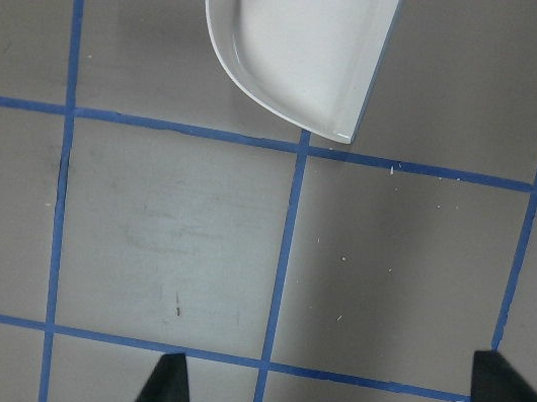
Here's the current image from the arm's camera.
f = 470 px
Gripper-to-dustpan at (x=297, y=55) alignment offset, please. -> 1.8 cm to the left / 15.3 cm up
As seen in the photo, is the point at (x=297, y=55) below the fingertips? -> no
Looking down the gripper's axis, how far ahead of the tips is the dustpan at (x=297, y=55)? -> 33.7 cm
